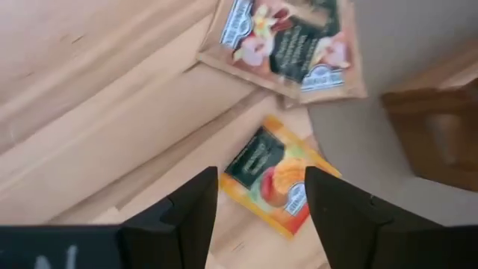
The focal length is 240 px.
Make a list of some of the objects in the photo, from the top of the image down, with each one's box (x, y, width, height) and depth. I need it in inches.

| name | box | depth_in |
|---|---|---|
| beige tea bag packet | [198, 0, 168, 102] | 6.9 |
| light wooden board | [0, 0, 214, 152] | 6.1 |
| light wooden board | [0, 0, 158, 104] | 5.9 |
| light wooden board | [0, 16, 210, 154] | 6.5 |
| light wooden board | [0, 65, 254, 158] | 6.5 |
| light wooden board | [50, 90, 216, 134] | 6.5 |
| orange tea bag packet | [220, 116, 120, 122] | 7.1 |

